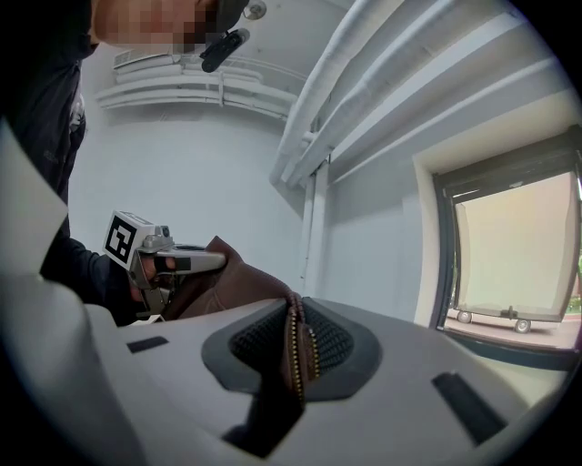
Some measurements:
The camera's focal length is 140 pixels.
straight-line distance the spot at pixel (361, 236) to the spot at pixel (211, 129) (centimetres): 189.3
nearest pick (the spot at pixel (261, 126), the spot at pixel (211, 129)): spot at pixel (211, 129)
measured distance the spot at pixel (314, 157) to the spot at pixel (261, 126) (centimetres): 110.0
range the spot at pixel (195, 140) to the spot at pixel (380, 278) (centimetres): 207.3
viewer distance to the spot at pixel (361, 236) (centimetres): 83.8
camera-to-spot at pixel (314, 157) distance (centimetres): 92.4
